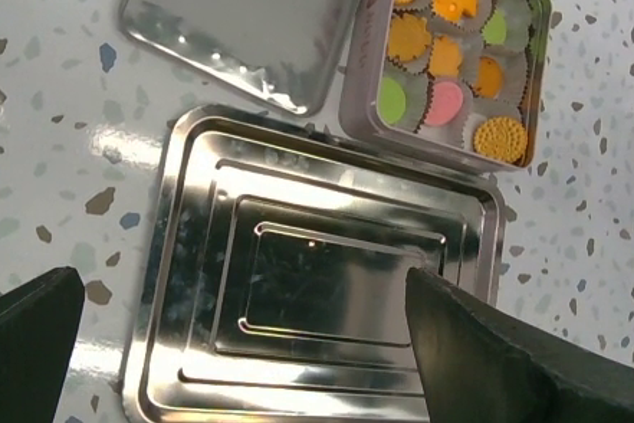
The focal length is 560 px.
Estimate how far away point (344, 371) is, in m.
0.49
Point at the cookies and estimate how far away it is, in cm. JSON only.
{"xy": [457, 52], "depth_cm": 53.3}
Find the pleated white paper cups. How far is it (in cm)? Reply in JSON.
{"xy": [419, 92], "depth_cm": 50.4}
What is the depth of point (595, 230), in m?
0.63
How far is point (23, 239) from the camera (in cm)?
39.2
